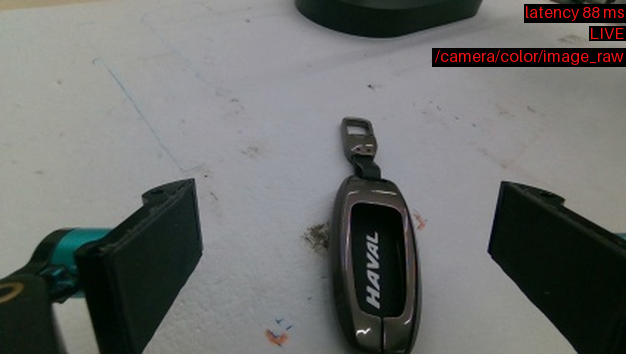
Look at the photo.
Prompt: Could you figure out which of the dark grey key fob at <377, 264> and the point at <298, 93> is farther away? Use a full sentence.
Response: Depth comparison of the dark grey key fob at <377, 264> and the point at <298, 93>: the farther is the point at <298, 93>.

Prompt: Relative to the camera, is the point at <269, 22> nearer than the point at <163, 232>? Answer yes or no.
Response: No

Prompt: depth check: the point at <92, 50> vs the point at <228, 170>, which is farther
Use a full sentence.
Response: Of the point at <92, 50> and the point at <228, 170>, the more distant from the viewpoint is the point at <92, 50>.

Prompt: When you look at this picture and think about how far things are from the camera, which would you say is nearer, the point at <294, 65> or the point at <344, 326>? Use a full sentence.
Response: Measured from the camera, the closer of the point at <294, 65> and the point at <344, 326> is the point at <344, 326>.

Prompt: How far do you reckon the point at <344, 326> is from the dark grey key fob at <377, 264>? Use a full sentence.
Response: A straight line from the point at <344, 326> to the dark grey key fob at <377, 264> would be 1.3 inches long.

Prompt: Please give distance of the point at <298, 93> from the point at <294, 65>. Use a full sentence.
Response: The Euclidean distance from the point at <298, 93> to the point at <294, 65> measures 1.7 inches.

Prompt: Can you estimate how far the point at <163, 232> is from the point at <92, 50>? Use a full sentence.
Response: The point at <92, 50> and the point at <163, 232> sit about 10.4 inches from each other.

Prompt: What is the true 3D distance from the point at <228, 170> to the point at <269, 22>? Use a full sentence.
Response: The Euclidean distance from the point at <228, 170> to the point at <269, 22> measures 8.6 inches.

